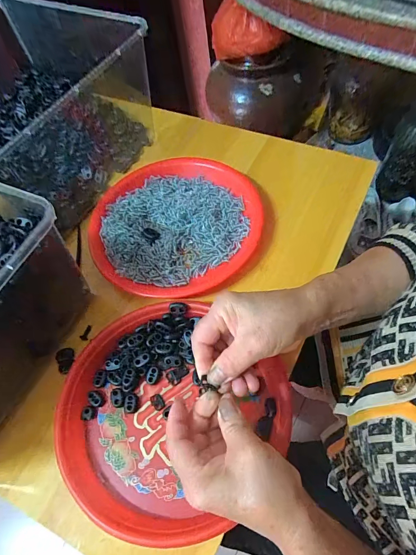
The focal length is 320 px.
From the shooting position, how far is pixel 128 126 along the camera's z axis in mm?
569

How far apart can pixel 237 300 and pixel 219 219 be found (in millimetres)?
209

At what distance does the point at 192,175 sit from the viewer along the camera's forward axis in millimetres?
514

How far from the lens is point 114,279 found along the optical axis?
412 millimetres

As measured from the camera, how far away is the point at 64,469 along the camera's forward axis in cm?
29.5

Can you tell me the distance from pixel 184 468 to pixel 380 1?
2.290 ft

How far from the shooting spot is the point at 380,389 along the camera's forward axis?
0.230 meters

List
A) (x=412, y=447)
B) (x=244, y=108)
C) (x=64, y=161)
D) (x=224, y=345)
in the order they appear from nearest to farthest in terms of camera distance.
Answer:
(x=412, y=447) < (x=224, y=345) < (x=64, y=161) < (x=244, y=108)

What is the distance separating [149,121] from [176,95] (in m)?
0.729

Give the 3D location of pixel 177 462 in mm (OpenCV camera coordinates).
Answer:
(-23, 137, 221)

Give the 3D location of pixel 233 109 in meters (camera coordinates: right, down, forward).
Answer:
(0.077, -0.475, 1.033)

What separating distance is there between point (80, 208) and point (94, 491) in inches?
14.94

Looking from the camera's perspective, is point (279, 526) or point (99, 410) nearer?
point (279, 526)

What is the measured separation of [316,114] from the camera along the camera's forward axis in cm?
124.6

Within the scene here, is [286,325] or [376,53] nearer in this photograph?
[286,325]

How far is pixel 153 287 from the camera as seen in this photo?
408 millimetres

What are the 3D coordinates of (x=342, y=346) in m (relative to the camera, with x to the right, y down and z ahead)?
(0.189, 0.099, 0.437)

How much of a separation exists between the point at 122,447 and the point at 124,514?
2.49 inches

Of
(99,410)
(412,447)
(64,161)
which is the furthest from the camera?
(64,161)

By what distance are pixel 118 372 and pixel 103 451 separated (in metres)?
0.085

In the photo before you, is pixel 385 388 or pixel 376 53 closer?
pixel 385 388

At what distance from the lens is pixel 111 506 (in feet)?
0.931

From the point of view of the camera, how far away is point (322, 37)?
628 millimetres
